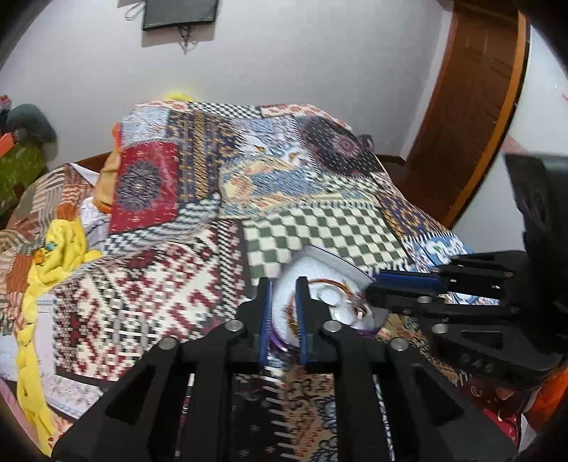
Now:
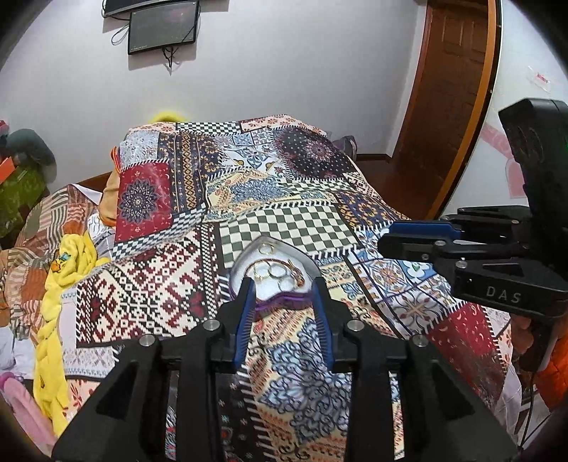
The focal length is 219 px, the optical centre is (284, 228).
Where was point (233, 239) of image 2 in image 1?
[264, 246]
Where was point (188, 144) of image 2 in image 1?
[201, 124]
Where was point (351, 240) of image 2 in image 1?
[400, 254]
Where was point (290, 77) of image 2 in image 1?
[311, 68]
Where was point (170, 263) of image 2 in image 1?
[175, 274]
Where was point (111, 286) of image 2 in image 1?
[94, 301]
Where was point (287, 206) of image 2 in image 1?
[328, 206]
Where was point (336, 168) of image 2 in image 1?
[363, 166]
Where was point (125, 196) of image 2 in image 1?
[123, 179]
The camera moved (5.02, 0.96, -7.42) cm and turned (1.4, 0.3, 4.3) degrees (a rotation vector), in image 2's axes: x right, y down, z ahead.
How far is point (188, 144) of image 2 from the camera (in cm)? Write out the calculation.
In image 1: (201, 124)
Lens distortion: too large to triangulate
Depth by eye: about 55.9 cm
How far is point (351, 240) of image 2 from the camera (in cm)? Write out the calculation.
In image 1: (400, 254)
Lens distortion: too large to triangulate
Depth by eye: about 33.5 cm
